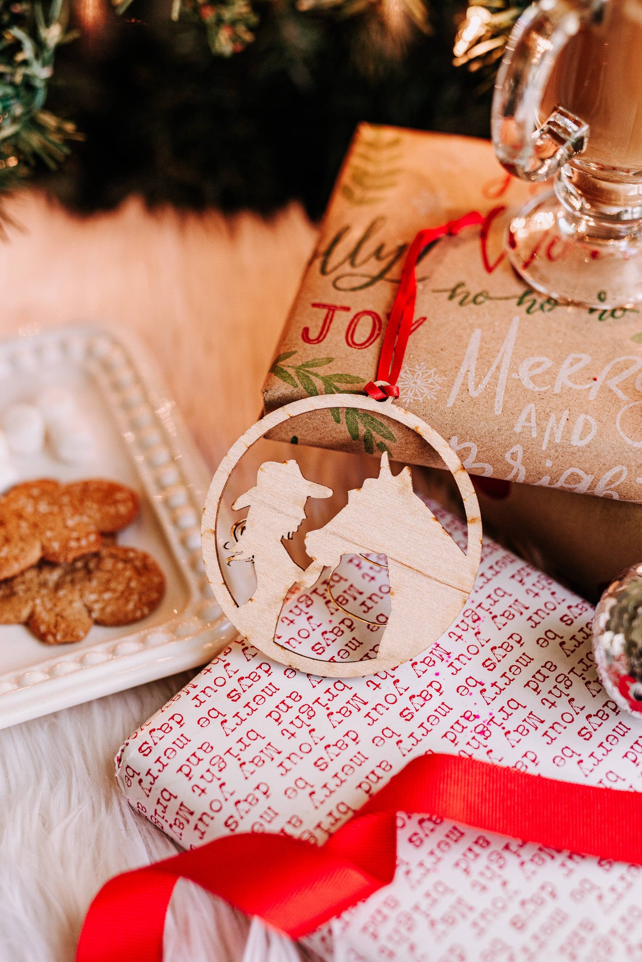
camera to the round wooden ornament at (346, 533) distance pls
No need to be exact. 0.33 m.
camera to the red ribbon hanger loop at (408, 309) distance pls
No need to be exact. 0.36 m.
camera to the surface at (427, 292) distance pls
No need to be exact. 0.37 m.
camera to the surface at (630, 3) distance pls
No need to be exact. 0.30 m.
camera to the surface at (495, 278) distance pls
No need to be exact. 0.38 m.
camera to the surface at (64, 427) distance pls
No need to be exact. 0.41 m.
